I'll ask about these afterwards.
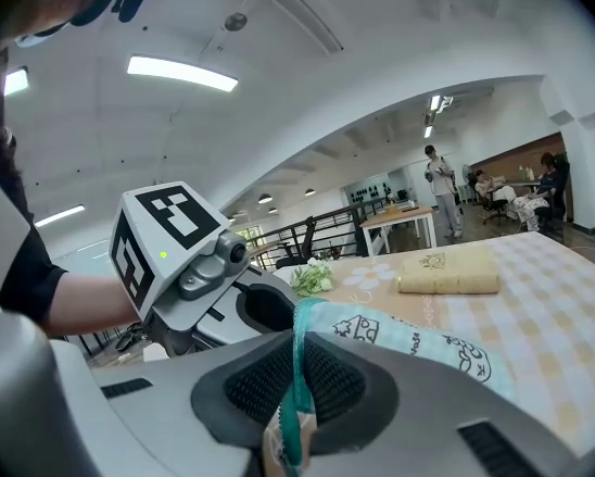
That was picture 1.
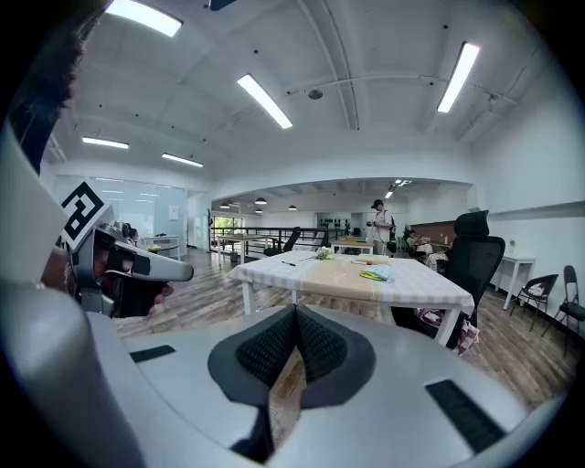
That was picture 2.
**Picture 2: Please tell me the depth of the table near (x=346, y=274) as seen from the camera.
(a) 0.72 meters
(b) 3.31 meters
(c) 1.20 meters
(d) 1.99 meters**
a

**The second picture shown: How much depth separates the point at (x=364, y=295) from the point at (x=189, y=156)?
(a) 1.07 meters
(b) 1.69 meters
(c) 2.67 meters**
c

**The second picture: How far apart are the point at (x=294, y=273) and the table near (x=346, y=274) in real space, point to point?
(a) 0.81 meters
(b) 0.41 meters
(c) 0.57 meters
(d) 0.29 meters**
d

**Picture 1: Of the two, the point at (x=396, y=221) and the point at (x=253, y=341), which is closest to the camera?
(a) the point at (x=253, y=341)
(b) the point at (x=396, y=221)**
a

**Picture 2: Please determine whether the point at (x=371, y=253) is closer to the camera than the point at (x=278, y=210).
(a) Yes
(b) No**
a

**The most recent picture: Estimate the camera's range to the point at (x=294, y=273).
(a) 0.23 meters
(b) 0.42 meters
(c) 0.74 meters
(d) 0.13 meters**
c

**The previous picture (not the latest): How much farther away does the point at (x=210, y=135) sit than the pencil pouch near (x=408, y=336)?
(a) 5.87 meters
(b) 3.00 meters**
b

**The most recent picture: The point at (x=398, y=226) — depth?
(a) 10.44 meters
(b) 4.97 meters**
b

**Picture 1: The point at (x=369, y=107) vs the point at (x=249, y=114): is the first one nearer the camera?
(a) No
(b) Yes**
b

